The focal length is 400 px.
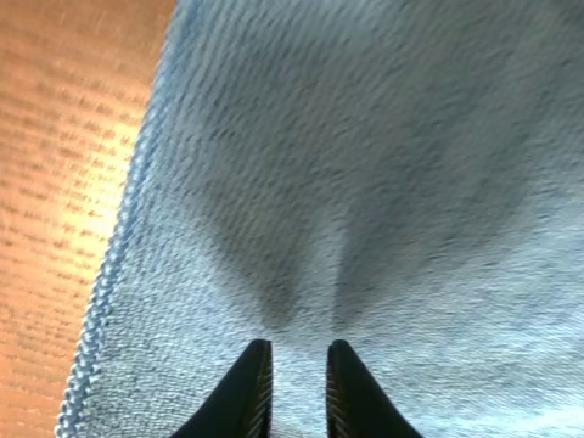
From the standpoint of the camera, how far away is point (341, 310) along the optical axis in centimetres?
10.6

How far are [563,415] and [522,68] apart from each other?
0.120 meters

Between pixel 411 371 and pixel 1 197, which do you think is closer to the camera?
pixel 1 197

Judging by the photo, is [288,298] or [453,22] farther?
[288,298]

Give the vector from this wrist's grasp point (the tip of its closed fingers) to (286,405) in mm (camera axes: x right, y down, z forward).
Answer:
(-2, 23, 25)

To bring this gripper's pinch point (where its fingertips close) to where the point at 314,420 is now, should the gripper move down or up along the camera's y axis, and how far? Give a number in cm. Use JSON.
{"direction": "down", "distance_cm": 2.9}

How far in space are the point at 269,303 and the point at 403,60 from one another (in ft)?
0.216

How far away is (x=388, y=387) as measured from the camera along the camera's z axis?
0.402 ft

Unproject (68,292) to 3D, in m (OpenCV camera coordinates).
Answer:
(-0.058, 0.019, 0.102)

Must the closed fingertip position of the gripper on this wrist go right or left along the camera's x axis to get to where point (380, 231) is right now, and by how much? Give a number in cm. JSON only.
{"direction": "right", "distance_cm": 2.2}

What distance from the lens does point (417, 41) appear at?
8.0cm

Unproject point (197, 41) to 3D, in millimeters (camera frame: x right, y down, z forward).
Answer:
(-19, -35, 78)

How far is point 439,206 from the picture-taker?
96mm

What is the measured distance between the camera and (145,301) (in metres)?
0.101

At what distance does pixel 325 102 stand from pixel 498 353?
9.3 cm

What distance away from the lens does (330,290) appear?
0.337 ft

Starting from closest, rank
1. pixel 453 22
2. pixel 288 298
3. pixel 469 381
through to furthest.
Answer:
pixel 453 22, pixel 288 298, pixel 469 381

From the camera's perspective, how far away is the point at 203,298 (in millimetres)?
102

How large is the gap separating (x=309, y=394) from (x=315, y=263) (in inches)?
1.82

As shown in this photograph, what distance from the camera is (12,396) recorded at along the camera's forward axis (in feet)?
0.384

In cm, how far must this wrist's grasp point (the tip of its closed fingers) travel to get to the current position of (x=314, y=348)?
1.7

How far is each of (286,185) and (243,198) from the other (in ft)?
0.034

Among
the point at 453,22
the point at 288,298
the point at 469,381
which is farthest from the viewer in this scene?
the point at 469,381

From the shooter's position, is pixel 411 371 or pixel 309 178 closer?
pixel 309 178

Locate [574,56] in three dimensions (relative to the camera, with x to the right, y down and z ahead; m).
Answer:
(0.060, -0.034, 0.082)

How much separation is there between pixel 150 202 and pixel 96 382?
2.35 inches

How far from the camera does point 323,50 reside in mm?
80
